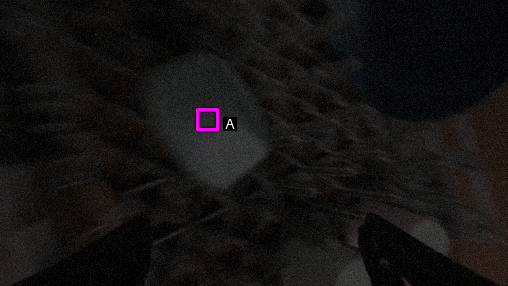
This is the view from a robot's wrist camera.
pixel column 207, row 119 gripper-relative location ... 1.2 inches left, 0.5 inches up and 3.7 inches forward
